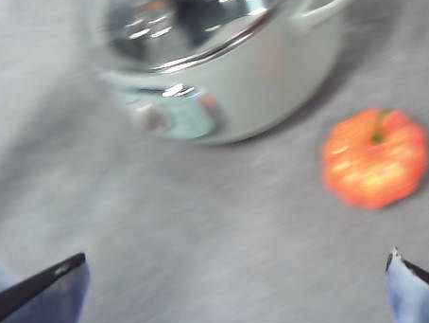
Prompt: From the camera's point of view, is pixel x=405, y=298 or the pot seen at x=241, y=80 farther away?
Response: the pot seen at x=241, y=80

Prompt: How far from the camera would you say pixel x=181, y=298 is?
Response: about 40.0 cm

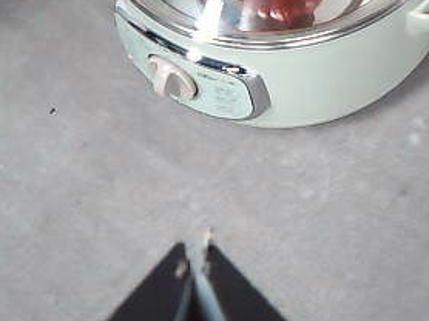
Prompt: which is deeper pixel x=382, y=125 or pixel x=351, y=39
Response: pixel x=382, y=125

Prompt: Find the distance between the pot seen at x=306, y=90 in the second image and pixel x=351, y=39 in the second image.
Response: about 5.5 cm

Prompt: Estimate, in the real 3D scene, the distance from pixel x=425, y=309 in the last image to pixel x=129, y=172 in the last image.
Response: about 23.1 cm

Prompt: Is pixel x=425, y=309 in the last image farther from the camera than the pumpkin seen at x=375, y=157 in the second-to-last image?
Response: yes

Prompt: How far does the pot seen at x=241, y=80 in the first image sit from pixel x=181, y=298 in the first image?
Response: about 20.8 cm

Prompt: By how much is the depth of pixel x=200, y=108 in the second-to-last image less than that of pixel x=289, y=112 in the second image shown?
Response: 9.9 cm

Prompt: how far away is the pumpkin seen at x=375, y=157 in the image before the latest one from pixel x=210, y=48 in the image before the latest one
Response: about 15.6 cm

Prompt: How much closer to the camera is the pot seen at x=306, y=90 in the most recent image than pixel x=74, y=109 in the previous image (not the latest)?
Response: 14.3 cm

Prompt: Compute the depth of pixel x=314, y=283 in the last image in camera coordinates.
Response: about 48.4 cm

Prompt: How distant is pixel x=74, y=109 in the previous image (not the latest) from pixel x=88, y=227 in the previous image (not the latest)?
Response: about 18.1 cm

